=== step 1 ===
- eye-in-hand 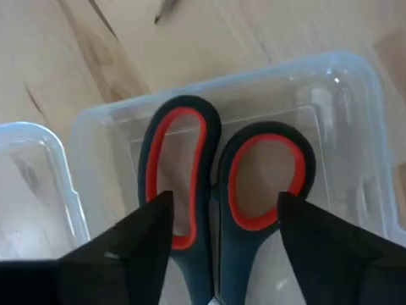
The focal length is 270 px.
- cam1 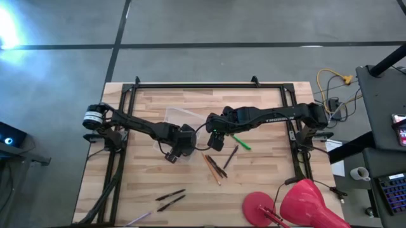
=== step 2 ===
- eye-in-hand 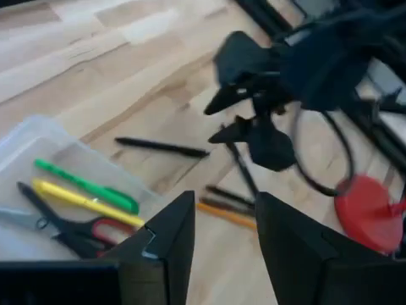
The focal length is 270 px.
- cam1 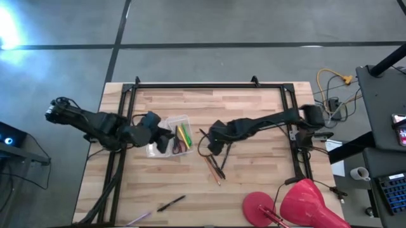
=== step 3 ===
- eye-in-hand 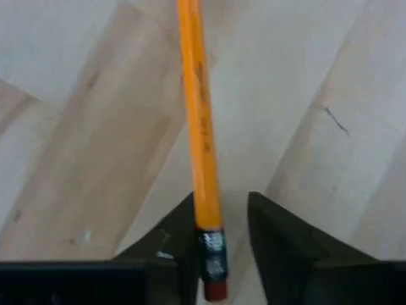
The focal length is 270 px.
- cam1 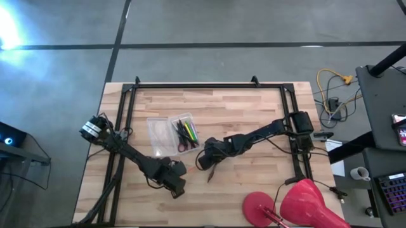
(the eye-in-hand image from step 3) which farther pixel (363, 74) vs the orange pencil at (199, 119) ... pixel (363, 74)
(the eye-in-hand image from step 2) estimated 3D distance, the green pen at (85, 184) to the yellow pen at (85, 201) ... 2.3 centimeters
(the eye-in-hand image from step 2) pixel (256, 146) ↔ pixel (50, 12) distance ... 39.1 centimeters
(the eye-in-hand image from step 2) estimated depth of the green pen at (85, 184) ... 33.7 centimeters
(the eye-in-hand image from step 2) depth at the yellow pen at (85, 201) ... 32.8 centimeters
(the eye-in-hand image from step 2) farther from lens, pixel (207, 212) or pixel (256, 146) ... pixel (207, 212)
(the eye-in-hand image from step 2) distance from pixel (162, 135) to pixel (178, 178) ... 7.2 centimeters
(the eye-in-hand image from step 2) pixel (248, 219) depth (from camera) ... 42.0 centimeters
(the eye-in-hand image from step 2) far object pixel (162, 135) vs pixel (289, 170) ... pixel (289, 170)
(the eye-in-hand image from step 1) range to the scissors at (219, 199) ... 11.8 centimeters
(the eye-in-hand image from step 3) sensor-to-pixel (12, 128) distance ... 10.3 centimeters
